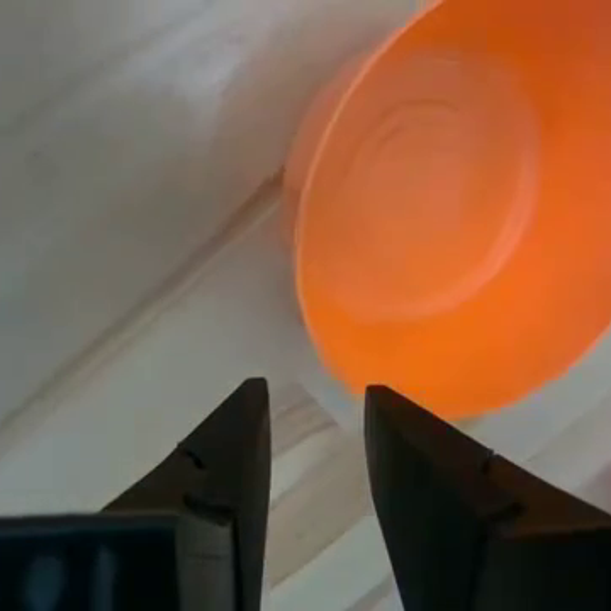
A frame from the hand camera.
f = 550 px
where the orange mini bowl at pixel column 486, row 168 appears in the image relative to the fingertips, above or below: Above
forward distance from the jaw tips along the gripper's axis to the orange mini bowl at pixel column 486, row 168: 9.2 centimetres
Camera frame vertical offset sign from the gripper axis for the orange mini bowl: Up
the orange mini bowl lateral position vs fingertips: 6.0 centimetres to the right
